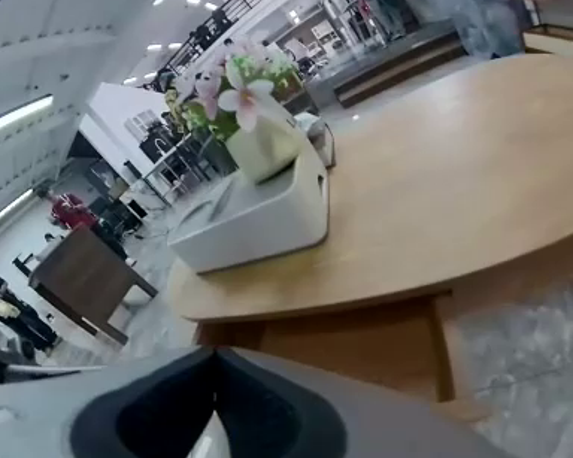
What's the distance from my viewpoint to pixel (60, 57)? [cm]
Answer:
Approximately 159.2 centimetres.
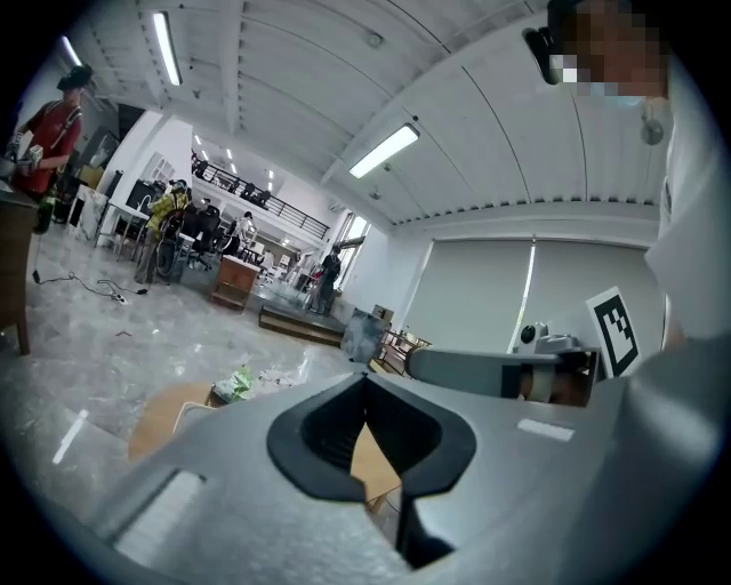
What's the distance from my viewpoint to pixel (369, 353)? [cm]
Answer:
Approximately 275.0 centimetres.
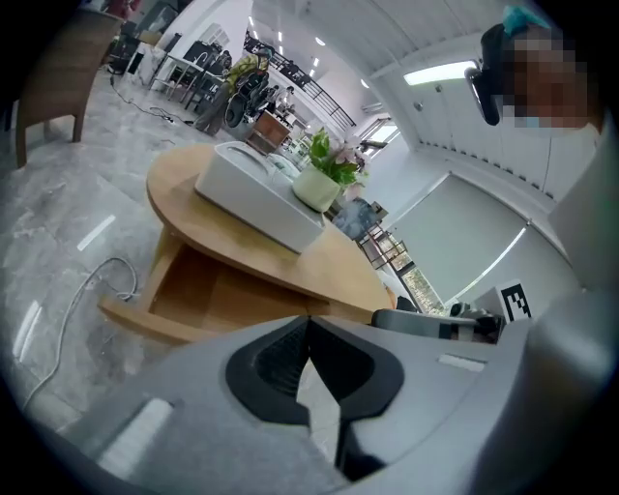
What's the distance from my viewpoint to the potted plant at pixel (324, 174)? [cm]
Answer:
Approximately 30.0 centimetres.
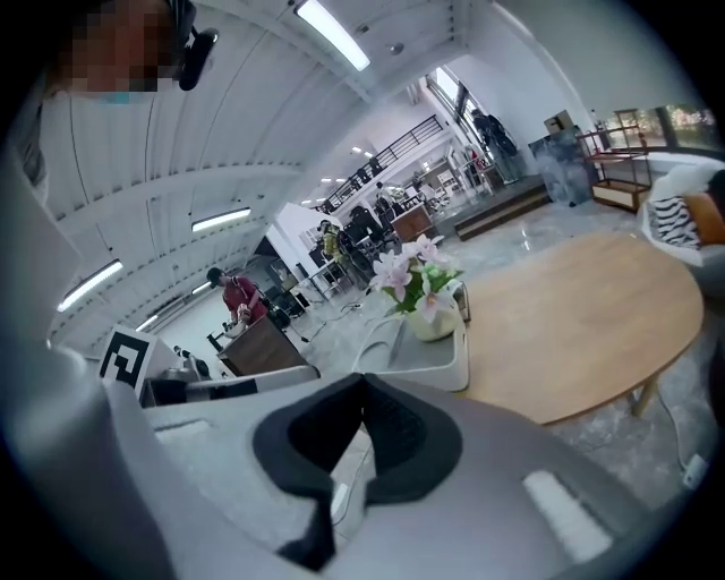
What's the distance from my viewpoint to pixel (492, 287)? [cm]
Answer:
Approximately 47.4 centimetres.
